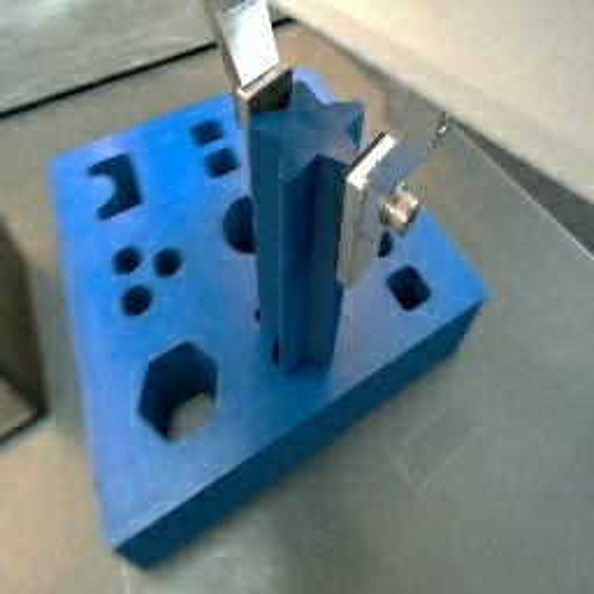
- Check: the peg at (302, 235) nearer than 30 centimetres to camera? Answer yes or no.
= Yes
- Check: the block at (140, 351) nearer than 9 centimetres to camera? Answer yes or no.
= No
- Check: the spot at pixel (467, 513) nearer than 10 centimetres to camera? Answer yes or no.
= No
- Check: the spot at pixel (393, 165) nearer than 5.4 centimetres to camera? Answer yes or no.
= No
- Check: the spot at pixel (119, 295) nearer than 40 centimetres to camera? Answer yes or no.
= Yes
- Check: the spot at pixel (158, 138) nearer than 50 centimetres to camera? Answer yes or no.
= Yes
